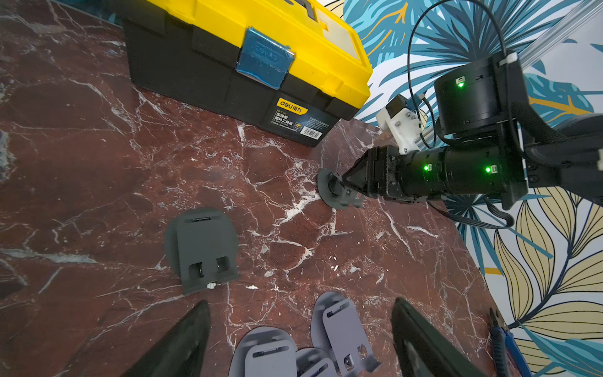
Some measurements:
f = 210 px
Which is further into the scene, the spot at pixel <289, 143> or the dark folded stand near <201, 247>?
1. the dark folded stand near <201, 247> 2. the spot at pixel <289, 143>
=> 2. the spot at pixel <289, 143>
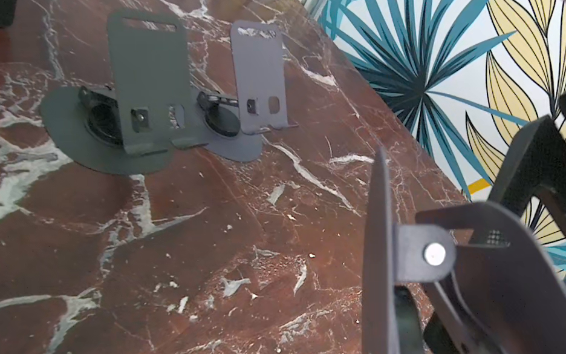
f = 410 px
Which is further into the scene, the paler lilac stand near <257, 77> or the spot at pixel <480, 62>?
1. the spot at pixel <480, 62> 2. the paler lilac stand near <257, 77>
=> 1. the spot at pixel <480, 62>
